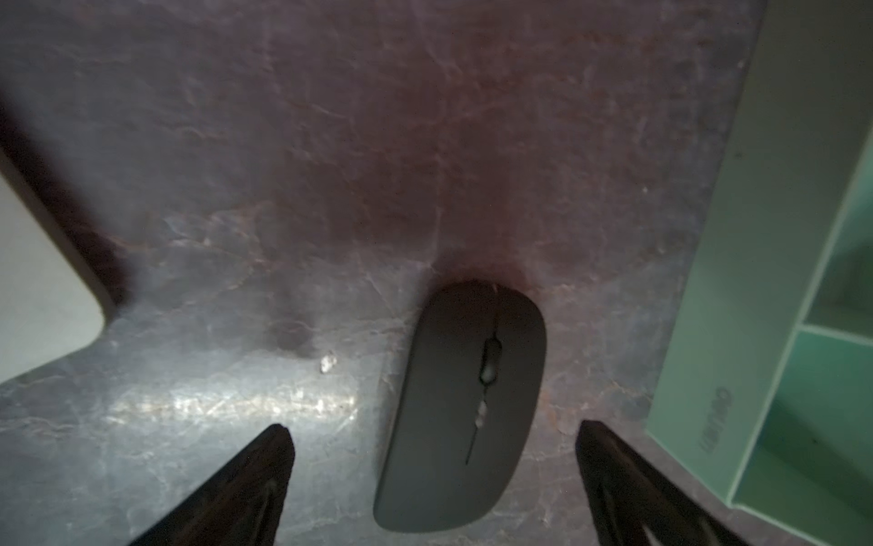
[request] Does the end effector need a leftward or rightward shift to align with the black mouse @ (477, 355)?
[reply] right
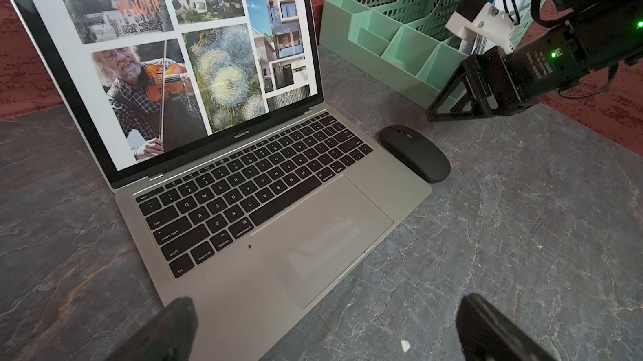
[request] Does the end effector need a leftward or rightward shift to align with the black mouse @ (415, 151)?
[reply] right
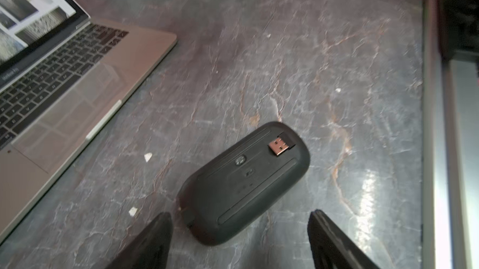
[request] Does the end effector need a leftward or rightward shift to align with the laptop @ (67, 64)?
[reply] left
